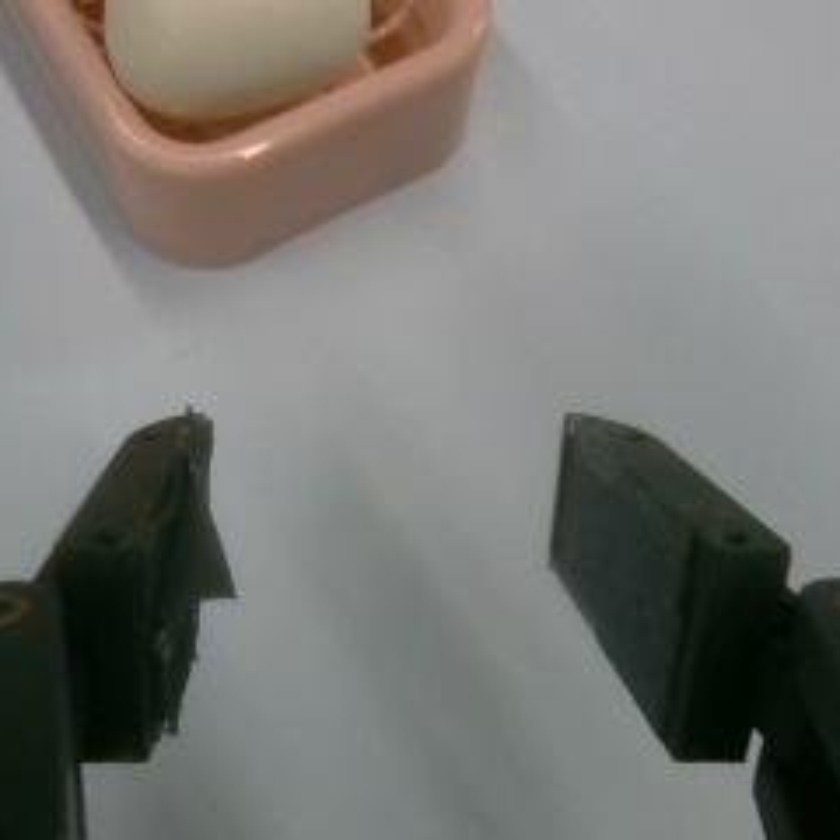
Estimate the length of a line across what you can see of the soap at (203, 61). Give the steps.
Physical size ≈ 4.7 cm
Edge pixels: (110, 61), (358, 61)
Size in the image = 358 - 110 = 248 px
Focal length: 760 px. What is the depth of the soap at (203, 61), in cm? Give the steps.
Distance = focal length × physical size / size in the image = 760 × 4.7 / 248 = 14.4 cm
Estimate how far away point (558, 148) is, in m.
0.181
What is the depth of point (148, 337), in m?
0.164
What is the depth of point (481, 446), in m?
0.161
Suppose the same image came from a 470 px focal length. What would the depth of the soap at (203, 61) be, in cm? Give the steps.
Distance = focal length × physical size / size in the image = 470 × 4.7 / 248 = 8.9 cm
